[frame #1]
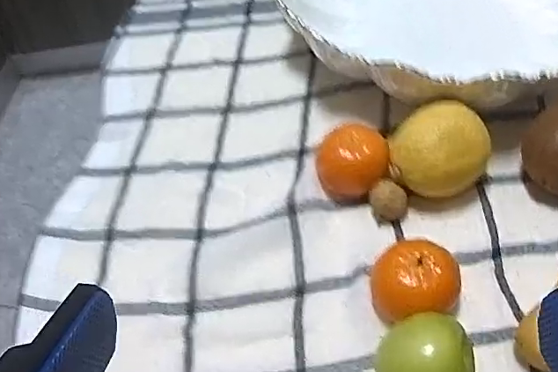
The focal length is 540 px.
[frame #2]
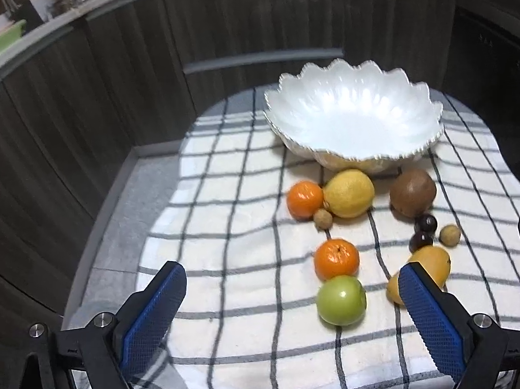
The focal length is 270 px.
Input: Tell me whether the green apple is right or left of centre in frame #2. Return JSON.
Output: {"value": "right"}
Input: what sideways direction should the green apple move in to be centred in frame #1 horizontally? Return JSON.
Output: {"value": "left"}
